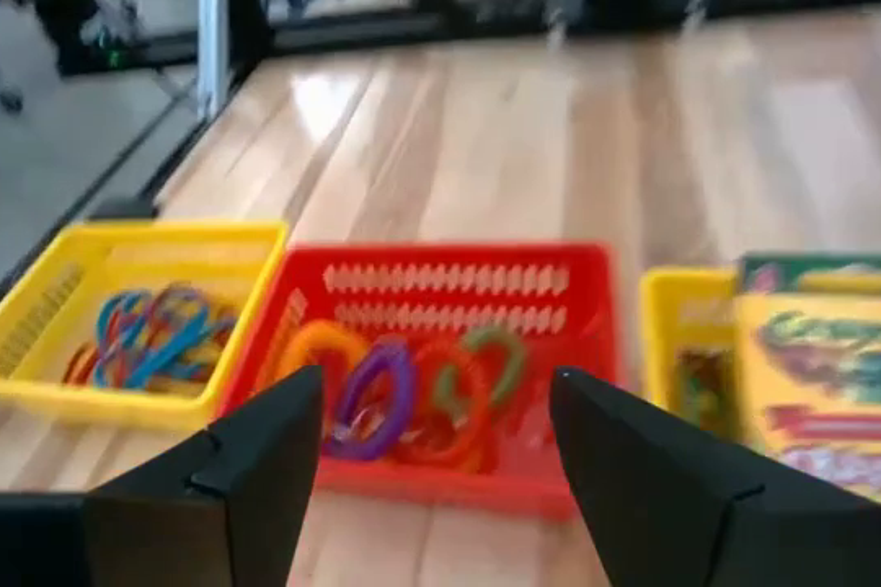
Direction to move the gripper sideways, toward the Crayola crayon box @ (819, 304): right.
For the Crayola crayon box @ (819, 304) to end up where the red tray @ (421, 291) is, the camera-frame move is 14 cm left, 1 cm up and 8 cm forward.
